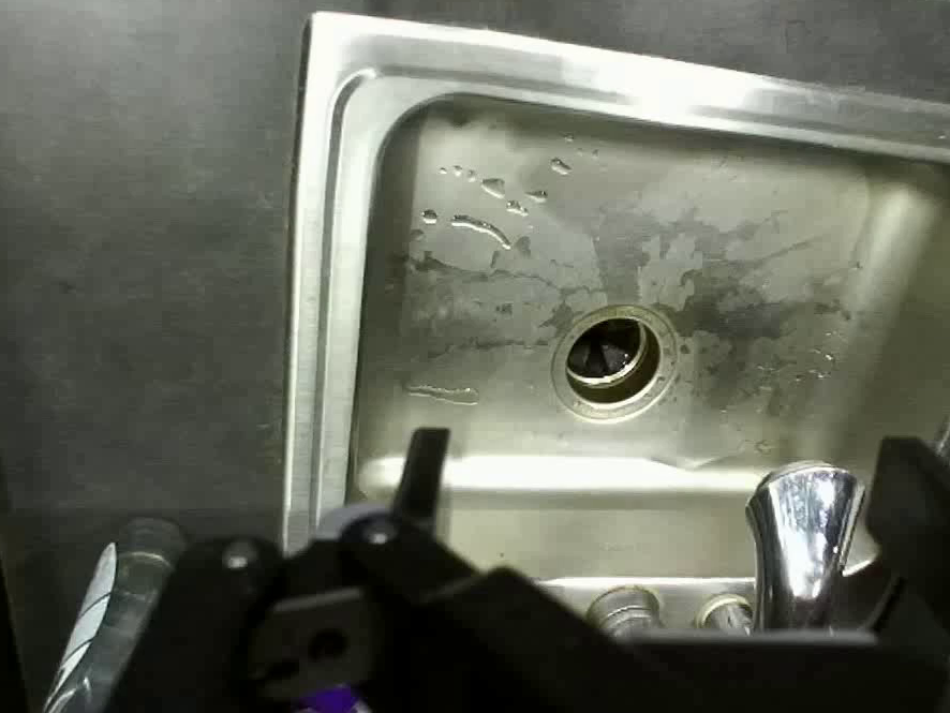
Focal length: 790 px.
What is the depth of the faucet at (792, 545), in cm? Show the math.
Physical size ≈ 4.7 cm
Edge pixels: (755, 548), (851, 542)
Apparent size = √((851 − 755)² + (548 − 542)²) = 96 px
Depth = focal length × physical size ÷ apparent size = 790 × 4.7 ÷ 96 = 38.7 cm
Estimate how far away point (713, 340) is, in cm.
70.4
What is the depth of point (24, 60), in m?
0.38
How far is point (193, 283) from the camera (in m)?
0.45
